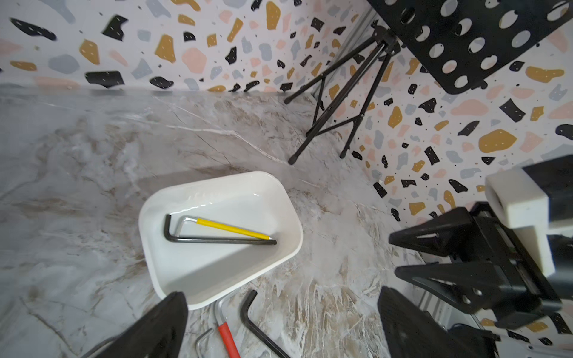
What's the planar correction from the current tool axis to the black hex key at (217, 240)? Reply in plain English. The gripper should go 0.114 metres left and 0.146 metres down.
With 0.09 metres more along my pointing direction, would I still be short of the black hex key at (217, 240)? yep
